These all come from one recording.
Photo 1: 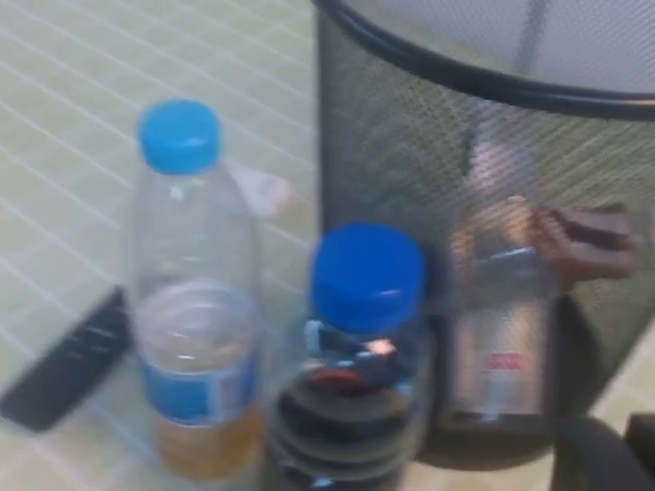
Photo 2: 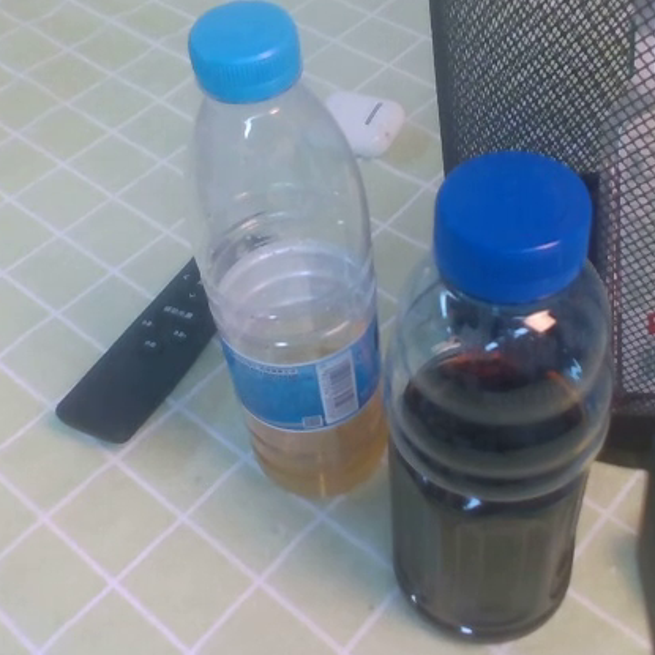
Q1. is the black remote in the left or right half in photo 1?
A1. left

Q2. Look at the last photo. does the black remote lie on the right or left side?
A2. left

